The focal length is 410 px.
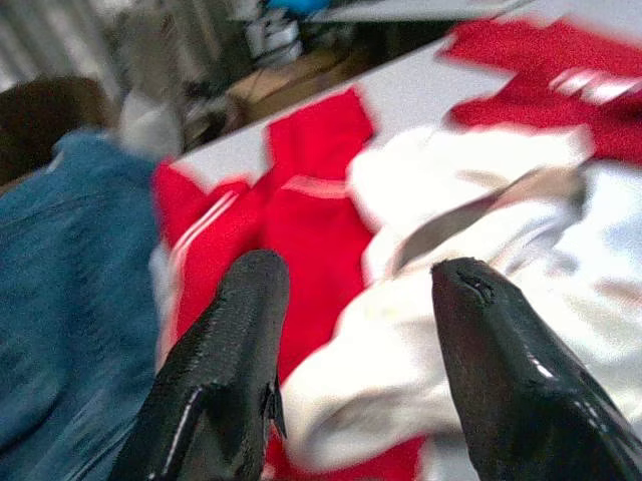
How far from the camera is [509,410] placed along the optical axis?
64 millimetres

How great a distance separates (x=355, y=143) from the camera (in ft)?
1.582

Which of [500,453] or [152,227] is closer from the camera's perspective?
[500,453]

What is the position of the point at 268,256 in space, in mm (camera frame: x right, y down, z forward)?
(-13, 3, 93)

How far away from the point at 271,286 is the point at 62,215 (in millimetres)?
234

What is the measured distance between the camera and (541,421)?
0.059 meters

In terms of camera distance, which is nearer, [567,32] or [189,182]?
[189,182]

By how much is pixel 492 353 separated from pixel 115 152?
33.0 cm

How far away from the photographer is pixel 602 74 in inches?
19.94

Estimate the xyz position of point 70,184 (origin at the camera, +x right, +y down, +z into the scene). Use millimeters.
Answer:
(-170, -39, 274)

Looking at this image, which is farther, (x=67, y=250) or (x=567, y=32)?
(x=567, y=32)

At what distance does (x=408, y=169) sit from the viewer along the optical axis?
37.8cm

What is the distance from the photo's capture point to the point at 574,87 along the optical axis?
50.3 centimetres

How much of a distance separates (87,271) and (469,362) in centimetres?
24.5

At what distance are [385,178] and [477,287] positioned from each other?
297 millimetres

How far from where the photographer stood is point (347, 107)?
0.550 meters

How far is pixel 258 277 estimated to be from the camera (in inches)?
3.22

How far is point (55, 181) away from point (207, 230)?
0.345 ft

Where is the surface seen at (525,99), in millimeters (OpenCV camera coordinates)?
(251, -180, 511)

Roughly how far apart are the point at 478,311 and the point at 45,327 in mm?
245

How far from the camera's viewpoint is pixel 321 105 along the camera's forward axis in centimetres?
57.4

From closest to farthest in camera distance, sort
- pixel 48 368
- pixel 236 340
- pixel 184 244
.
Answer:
pixel 236 340 < pixel 48 368 < pixel 184 244

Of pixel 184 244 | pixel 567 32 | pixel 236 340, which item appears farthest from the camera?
pixel 567 32
